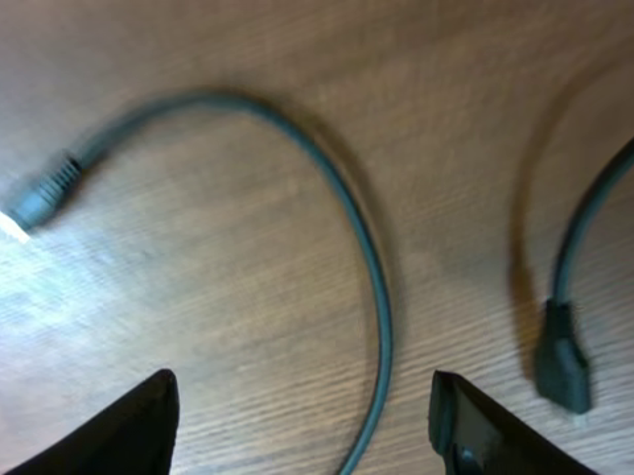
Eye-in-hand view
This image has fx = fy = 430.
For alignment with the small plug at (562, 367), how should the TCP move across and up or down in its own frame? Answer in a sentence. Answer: In the tool frame, pointing the fingers straight at the small plug at (562, 367) calls for a shift of 3.8 inches to the right and 1.7 inches down.
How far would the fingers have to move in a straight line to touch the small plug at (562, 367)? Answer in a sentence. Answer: The distance from the fingertips to the small plug at (562, 367) is 4.8 inches.
